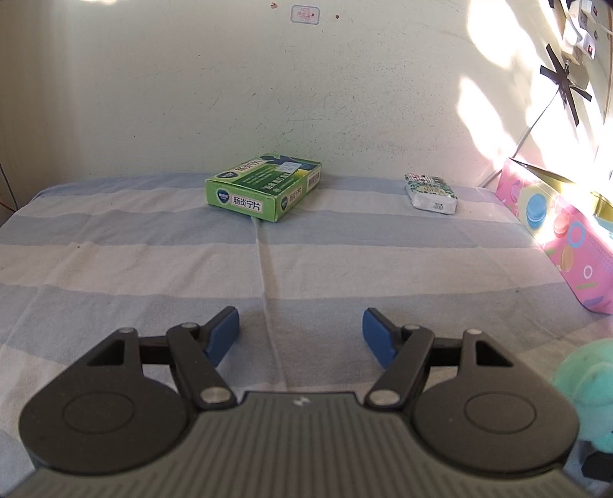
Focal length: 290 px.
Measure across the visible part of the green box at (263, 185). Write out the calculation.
True size ~ 10.0 cm
Edges: (212, 177), (307, 193)
Apparent size = sqrt((307 - 212)**2 + (193 - 177)**2) = 96 px
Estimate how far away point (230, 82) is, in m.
0.302
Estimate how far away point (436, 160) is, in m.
0.391
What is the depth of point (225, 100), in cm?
31.5
